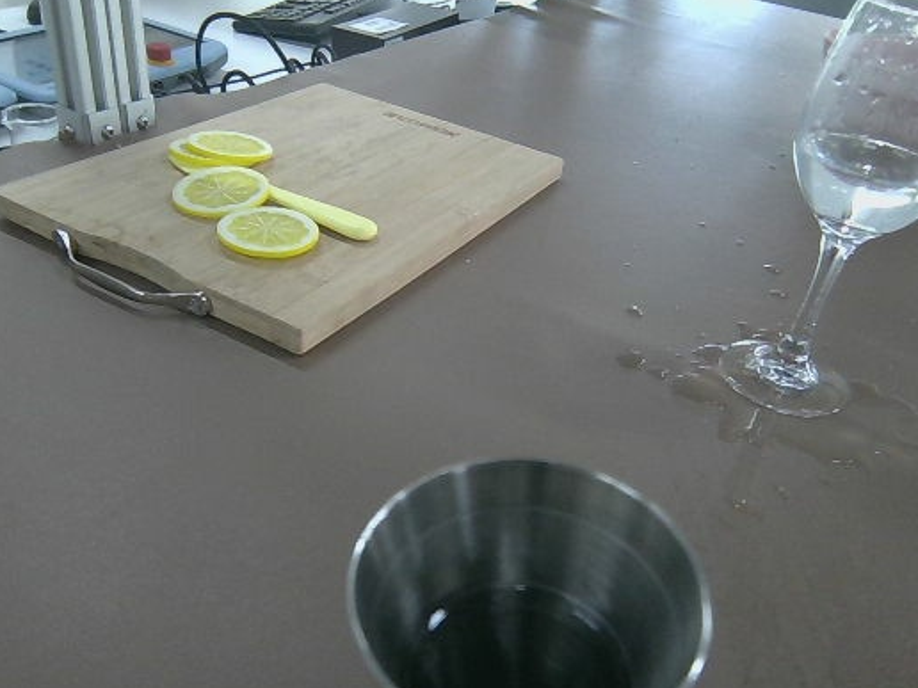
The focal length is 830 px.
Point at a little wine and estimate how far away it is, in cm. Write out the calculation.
Position in the image: (507, 671)
Edge pixels: (415, 646), (631, 682)
Apparent size = sqrt((631 - 415)^2 + (682 - 646)^2) = 219 px
Physical size ≈ 4.8 cm
Distance from the camera = focal length * physical size / apparent size = 830 * 4.8 / 219 = 18.2 cm
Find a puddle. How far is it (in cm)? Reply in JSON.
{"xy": [717, 377], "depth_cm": 45.5}
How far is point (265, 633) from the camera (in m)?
0.29
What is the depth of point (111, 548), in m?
0.31
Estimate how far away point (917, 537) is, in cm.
36.8
